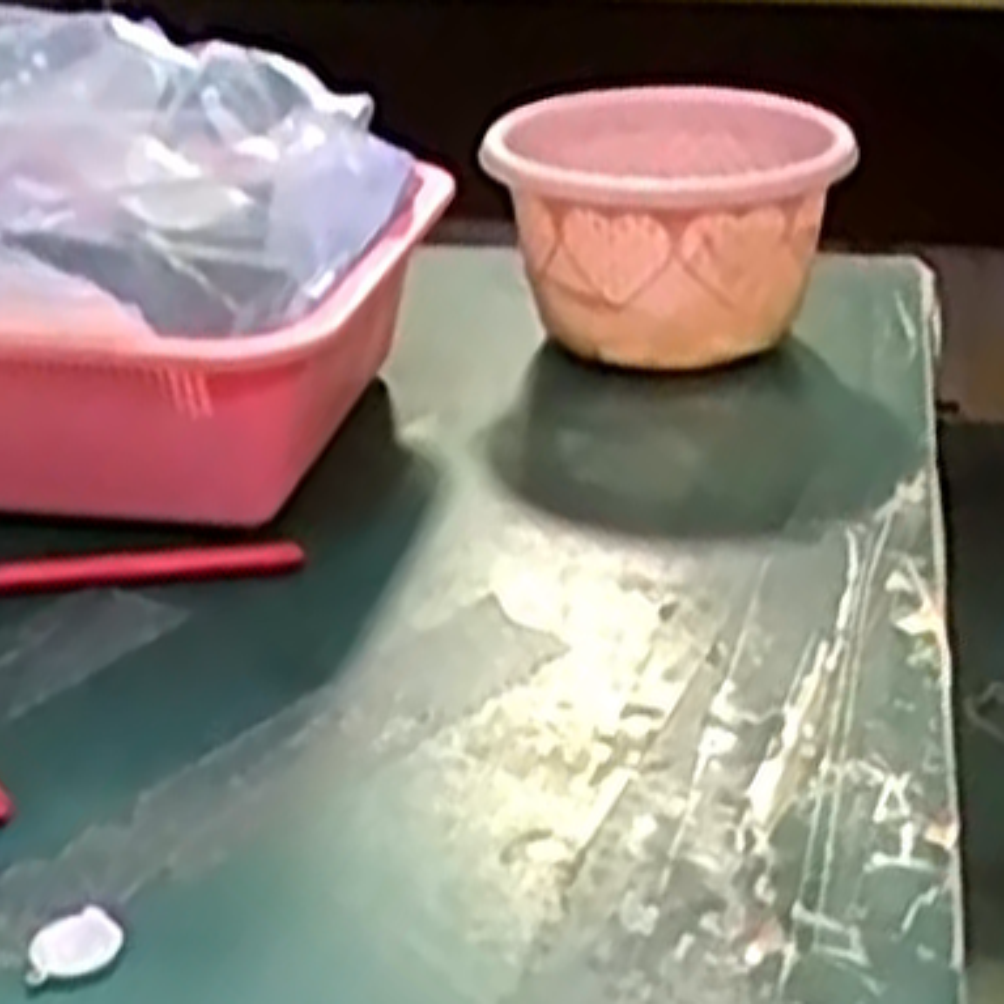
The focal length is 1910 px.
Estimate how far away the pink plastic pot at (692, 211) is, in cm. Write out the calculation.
Opposite edges: (478, 157), (859, 157)
Physical size ≈ 15.5 cm
Size in pixels = 859 − 478 = 381 px
Depth = focal length × physical size ÷ size in pixels = 1910 × 15.5 ÷ 381 = 77.7 cm
